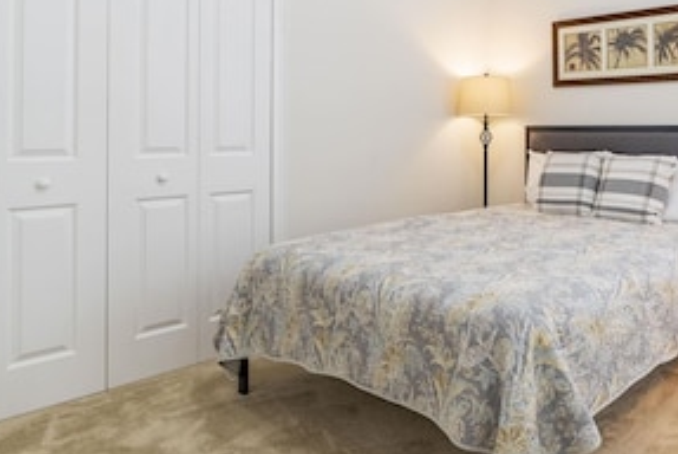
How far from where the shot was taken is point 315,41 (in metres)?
3.36

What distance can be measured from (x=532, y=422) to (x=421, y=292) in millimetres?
504

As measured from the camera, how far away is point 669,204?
2.85m

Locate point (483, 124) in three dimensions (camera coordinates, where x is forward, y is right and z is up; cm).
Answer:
(419, 101, 71)

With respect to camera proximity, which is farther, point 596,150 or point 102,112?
point 596,150

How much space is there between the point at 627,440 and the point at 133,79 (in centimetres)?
241

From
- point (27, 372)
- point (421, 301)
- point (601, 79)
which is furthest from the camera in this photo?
point (601, 79)

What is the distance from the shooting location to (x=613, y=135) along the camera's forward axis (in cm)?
336

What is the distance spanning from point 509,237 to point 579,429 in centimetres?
108

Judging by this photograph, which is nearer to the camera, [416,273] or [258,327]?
[416,273]

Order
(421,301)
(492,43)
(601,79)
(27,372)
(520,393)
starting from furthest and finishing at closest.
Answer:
(492,43), (601,79), (27,372), (421,301), (520,393)

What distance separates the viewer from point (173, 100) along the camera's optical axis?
2.98 meters

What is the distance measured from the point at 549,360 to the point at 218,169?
199 centimetres

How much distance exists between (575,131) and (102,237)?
2520mm

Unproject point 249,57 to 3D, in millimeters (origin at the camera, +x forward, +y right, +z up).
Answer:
(3152, -400, 828)

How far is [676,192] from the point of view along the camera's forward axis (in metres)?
2.85

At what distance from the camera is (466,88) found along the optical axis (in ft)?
12.6

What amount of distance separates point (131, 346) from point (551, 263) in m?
1.86

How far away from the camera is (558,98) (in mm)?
3734

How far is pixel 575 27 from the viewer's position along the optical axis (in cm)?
354

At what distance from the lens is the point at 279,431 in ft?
7.99

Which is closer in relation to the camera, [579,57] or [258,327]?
[258,327]

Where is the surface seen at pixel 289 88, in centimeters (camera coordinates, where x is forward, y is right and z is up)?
(331, -22, 72)
